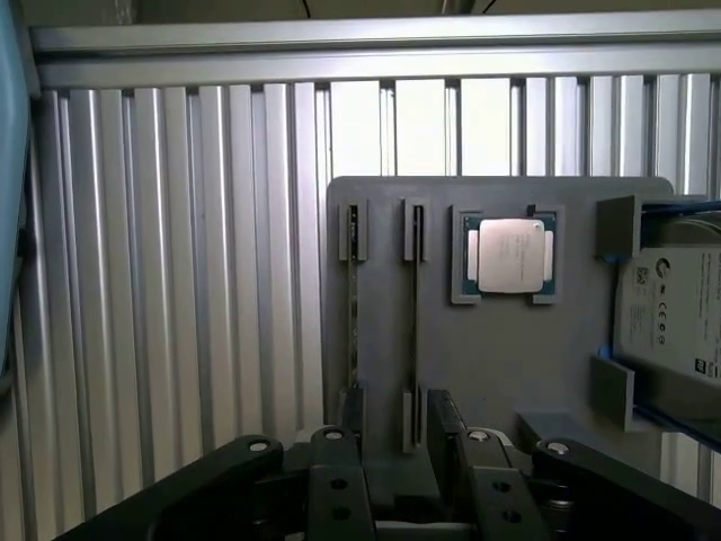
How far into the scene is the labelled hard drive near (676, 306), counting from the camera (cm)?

about 21.0 cm

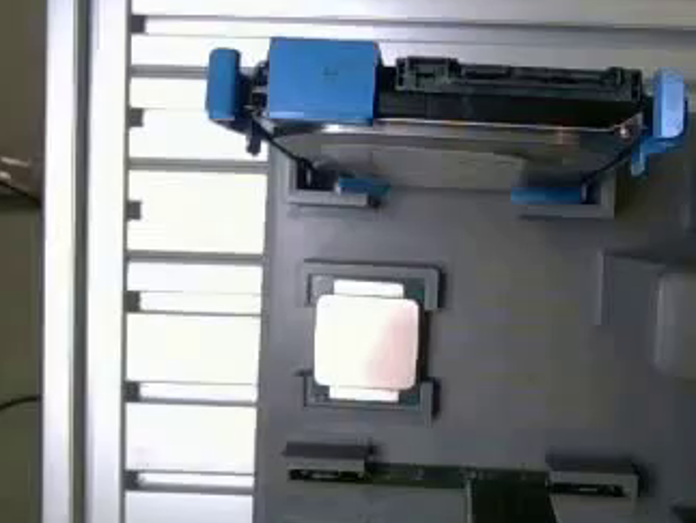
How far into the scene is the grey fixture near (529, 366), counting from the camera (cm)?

about 35.1 cm

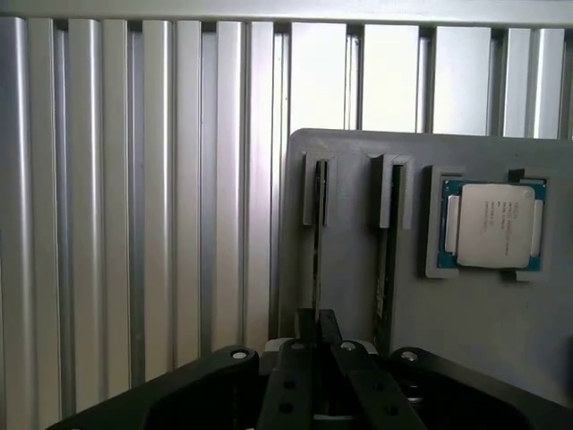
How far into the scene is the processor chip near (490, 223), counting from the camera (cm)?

about 17.3 cm

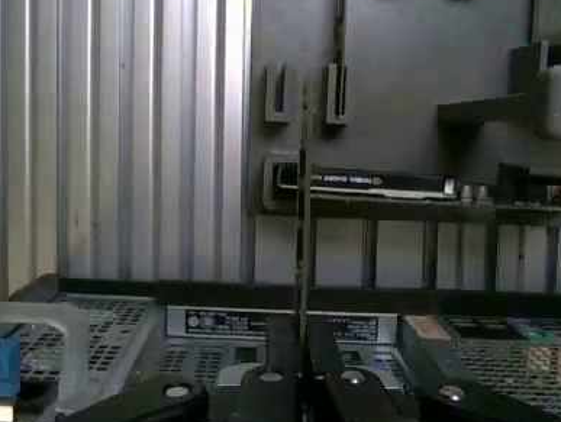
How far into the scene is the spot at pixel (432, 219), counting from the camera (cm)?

about 37.3 cm

